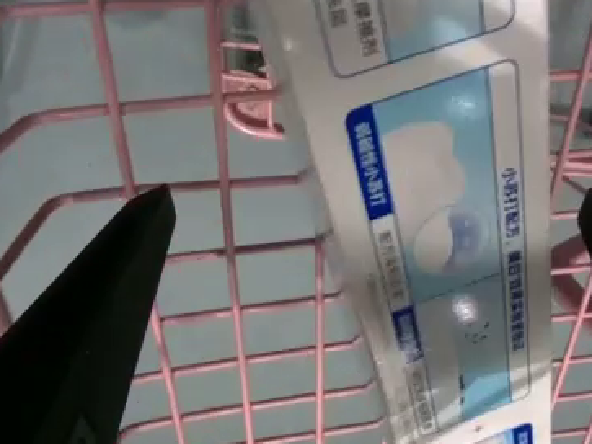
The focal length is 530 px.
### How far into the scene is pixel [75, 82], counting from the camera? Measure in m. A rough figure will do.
Approximately 0.79 meters.

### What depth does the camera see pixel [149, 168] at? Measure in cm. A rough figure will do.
Approximately 76 centimeters.

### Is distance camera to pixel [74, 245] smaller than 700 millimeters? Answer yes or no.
No.

